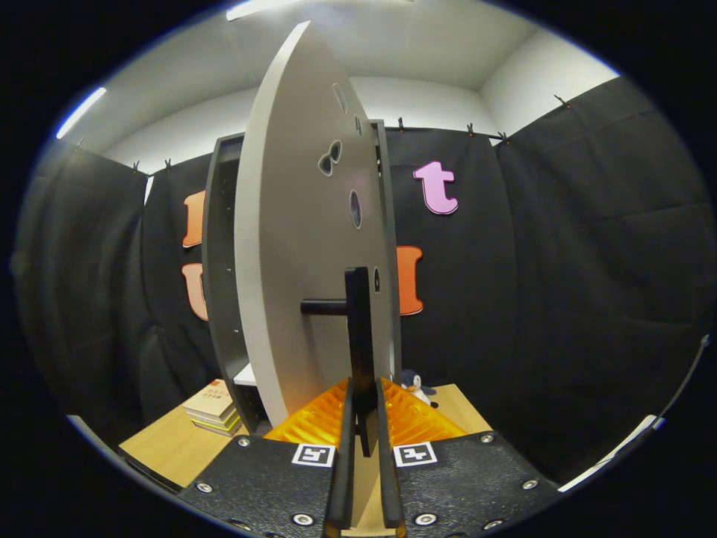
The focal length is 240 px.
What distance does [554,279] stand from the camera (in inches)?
30.75

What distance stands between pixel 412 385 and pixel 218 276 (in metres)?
0.618

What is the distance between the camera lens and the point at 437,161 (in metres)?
0.962

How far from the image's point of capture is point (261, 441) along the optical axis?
0.212ft

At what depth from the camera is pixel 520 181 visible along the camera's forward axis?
900 mm

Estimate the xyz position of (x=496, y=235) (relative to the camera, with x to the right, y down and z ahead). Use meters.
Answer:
(0.592, -0.171, 0.931)

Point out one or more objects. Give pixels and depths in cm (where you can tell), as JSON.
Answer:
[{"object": "tall dark-grey shoe cabinet", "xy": [221, 277], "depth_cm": 43.6}, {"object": "light wooden tabletop", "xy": [166, 447]}, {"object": "pale grey flat cabinet door", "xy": [297, 246]}, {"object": "small soft toy", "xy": [416, 385], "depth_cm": 64.2}]

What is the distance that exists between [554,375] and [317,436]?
114.7 cm

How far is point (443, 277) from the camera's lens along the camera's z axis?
0.944 metres

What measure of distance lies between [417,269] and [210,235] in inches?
29.83

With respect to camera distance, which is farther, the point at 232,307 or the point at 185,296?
the point at 185,296

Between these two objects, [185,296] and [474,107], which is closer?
[185,296]

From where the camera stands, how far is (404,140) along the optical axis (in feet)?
3.205

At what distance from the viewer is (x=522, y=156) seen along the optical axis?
0.858 meters

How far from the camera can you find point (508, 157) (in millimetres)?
934

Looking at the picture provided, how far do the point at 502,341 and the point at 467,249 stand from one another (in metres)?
0.497

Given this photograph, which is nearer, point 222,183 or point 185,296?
point 222,183

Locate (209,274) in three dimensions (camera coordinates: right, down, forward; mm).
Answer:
(-279, 9, 398)
